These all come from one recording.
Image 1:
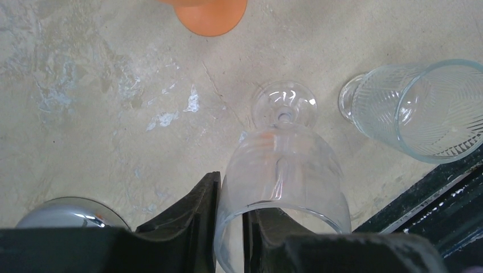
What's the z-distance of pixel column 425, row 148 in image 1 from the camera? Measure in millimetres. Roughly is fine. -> 175 millimeters
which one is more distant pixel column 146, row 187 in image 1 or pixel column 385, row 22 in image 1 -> pixel column 146, row 187 in image 1
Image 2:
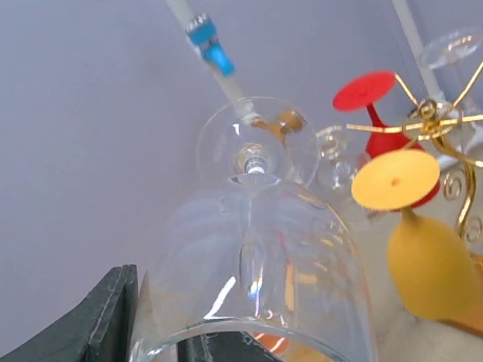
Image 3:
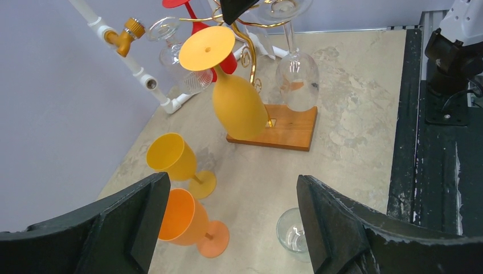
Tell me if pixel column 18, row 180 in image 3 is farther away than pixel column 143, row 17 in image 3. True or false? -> false
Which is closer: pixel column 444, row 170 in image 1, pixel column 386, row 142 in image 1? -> pixel column 386, row 142 in image 1
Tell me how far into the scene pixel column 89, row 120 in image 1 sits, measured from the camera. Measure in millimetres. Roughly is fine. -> 271 millimeters
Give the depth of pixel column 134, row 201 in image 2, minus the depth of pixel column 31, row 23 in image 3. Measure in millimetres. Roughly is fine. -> 282 millimeters
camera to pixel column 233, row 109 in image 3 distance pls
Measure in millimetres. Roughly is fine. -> 380 millimeters
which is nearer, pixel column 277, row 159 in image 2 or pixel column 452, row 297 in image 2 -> pixel column 277, row 159 in image 2
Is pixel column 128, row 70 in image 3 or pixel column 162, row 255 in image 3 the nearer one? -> pixel column 162, row 255 in image 3
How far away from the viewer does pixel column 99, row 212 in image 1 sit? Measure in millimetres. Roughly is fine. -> 290 millimeters
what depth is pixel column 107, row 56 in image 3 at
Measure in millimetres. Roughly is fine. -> 657 millimeters
